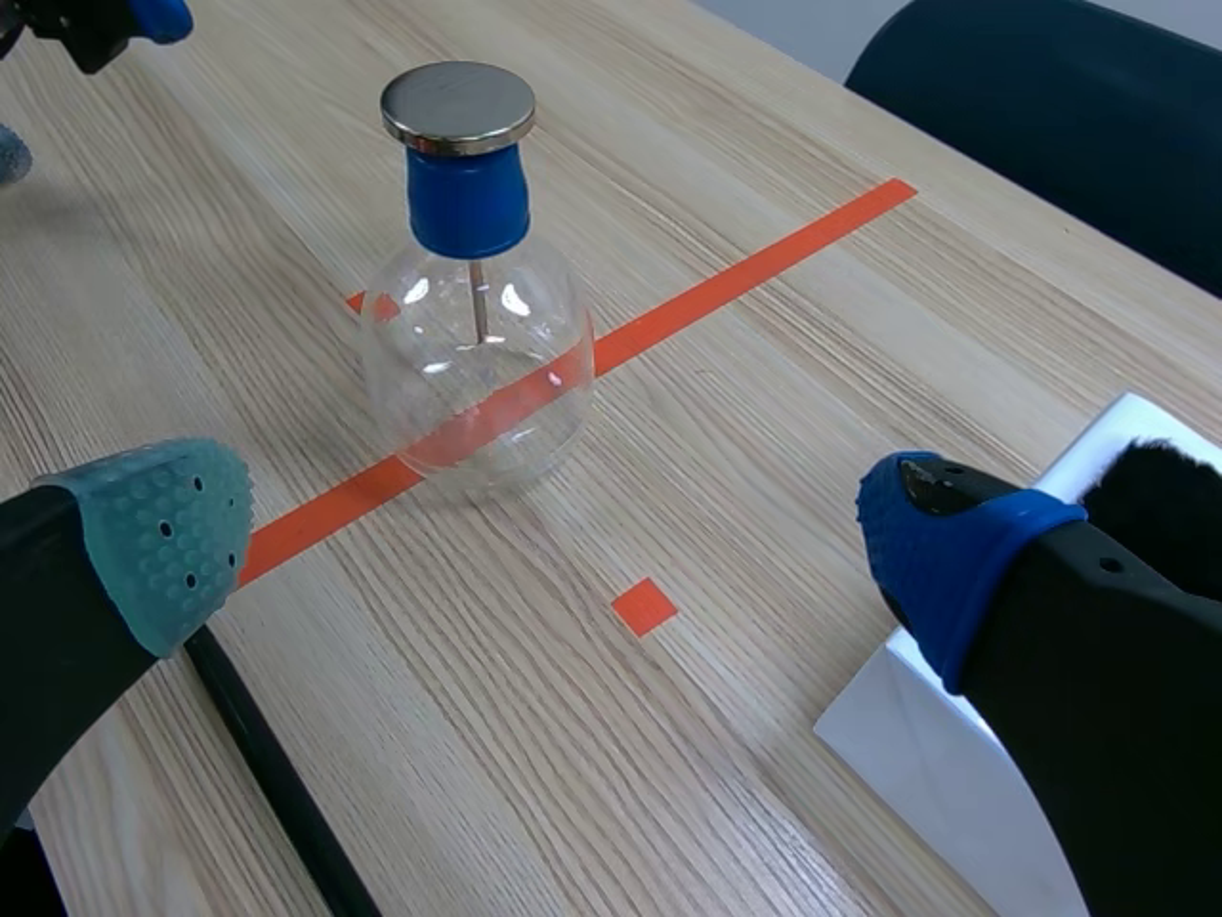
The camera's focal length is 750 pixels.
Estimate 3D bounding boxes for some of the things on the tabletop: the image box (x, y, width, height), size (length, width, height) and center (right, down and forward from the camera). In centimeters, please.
clear glass bottle: [361, 61, 233, 430]; [8.0, 6.6, 15.3]; [-5.0, -4.7, 27.5] cm

